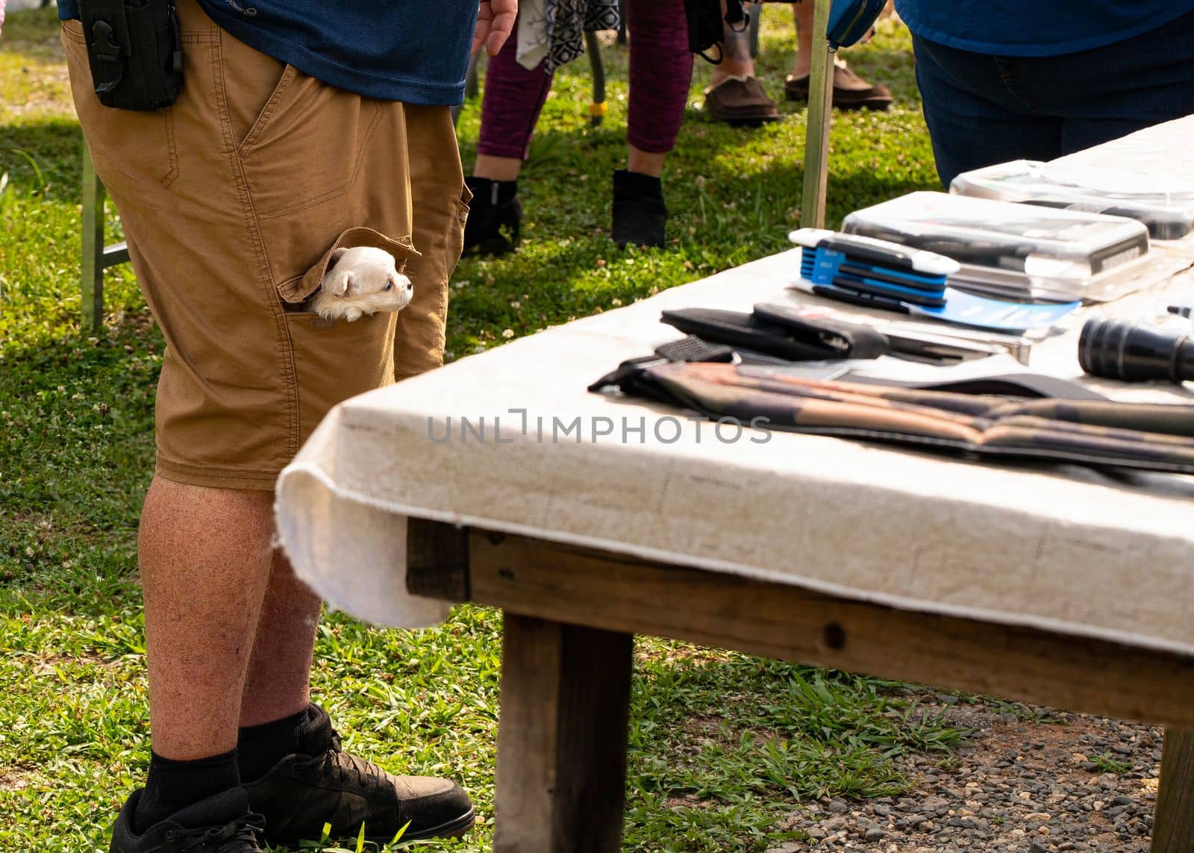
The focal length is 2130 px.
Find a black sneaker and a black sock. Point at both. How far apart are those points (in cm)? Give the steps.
Black sneaker: pixel (351, 795), depth ≈ 232.2 cm
Black sock: pixel (183, 785), depth ≈ 210.6 cm
Offset across the image ≈ 15.0 cm
Depth offset = 232.2 − 210.6 = 21.6 cm
Distance = √(offset across the image² + depth offset²) = √(15.0² + 21.6²) = 26.3 cm
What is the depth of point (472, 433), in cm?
149.6
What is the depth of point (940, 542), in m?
1.435
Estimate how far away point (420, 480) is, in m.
1.510
